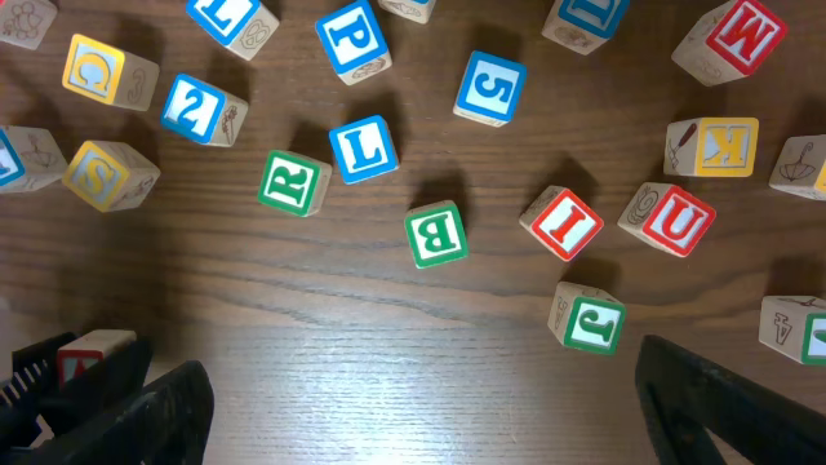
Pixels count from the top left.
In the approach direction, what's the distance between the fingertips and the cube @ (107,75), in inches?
6.5 in.
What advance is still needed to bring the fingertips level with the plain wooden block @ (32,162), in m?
0.159 m.
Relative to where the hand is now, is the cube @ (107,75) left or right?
Left.
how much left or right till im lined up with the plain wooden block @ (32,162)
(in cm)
Left: 21.7 cm.
